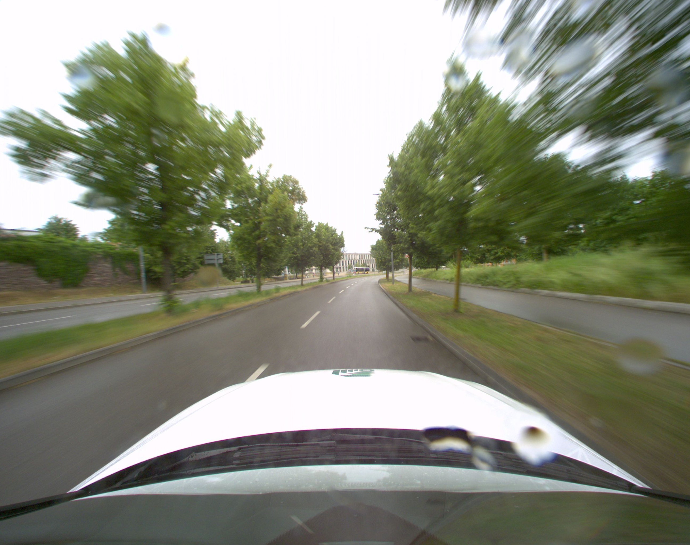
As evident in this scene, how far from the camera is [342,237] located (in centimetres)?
3496

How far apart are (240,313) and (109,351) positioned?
4.95m

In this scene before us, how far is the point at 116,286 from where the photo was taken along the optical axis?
21600mm

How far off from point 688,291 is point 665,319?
180 centimetres

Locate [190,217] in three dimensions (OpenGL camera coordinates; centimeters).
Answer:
(-537, 179, -869)

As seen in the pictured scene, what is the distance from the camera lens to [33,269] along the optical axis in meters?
16.3

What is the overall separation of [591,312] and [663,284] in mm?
2431

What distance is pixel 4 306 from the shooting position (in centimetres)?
1318

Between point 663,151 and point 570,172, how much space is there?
1.00m

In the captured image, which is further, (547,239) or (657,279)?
(657,279)

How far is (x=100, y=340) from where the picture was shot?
5435mm

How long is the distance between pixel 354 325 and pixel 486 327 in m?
3.30

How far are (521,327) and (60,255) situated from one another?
86.7 ft

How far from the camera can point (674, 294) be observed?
22.5ft

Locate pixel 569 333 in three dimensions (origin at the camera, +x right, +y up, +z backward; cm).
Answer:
(446, -124, -524)

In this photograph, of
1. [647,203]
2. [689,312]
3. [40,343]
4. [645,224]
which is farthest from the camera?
[689,312]

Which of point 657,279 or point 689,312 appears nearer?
point 689,312

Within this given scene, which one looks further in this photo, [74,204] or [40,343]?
[74,204]

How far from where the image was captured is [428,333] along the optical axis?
6088 mm

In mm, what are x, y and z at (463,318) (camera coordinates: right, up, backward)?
(3139, -1310, -7150)

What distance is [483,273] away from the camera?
17620 millimetres

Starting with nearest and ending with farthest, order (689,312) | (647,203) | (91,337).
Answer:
(647,203)
(91,337)
(689,312)

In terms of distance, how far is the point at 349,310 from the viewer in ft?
32.6
